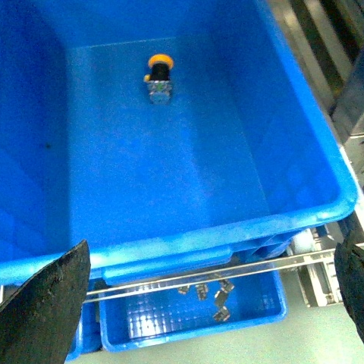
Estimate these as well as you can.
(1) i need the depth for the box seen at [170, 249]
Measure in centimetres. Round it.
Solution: Approximately 23 centimeters.
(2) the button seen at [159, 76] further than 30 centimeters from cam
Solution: Yes.
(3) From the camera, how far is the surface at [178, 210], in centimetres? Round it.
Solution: About 42 centimeters.
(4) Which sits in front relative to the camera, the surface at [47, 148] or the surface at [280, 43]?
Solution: The closer one is the surface at [280, 43].
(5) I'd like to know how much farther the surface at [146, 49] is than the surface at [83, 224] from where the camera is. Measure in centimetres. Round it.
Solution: Something like 15 centimeters.
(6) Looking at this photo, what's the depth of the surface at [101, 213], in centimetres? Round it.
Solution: It's about 41 centimeters away.
